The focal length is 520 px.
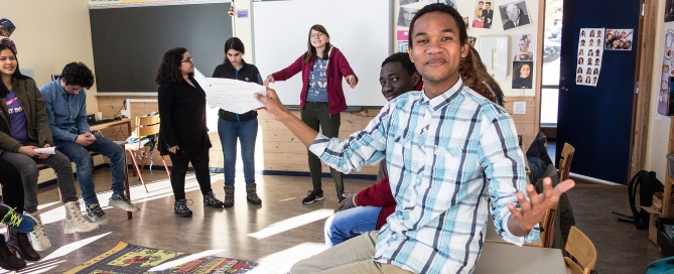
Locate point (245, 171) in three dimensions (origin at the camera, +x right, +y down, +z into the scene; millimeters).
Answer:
(-804, 305, 4527)

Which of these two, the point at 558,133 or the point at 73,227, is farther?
the point at 558,133

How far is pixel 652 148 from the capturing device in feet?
14.6

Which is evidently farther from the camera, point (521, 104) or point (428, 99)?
point (521, 104)

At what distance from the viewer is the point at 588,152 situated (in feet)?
17.1

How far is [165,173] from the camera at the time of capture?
5805mm

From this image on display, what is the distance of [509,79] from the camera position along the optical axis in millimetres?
4840

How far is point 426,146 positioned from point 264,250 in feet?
7.25

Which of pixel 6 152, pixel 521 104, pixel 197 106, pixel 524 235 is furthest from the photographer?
pixel 521 104

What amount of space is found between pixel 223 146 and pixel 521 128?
9.09ft

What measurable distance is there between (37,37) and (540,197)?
545 cm

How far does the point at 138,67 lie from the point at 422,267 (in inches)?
201

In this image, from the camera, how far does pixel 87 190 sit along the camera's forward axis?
154 inches

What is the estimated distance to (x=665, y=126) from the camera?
4.13 metres

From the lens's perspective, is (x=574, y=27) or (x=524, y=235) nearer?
(x=524, y=235)

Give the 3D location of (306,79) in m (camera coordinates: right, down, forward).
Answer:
(-0.26, -0.50, 4.50)

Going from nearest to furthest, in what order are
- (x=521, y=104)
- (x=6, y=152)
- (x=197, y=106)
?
(x=6, y=152)
(x=197, y=106)
(x=521, y=104)

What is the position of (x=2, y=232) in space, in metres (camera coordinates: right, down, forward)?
(-2.42, 0.69, 3.74)

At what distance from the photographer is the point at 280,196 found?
474cm

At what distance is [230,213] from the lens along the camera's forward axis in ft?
13.9

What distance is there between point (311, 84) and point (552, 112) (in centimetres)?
480

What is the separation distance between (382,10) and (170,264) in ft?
9.90

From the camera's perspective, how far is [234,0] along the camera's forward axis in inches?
210
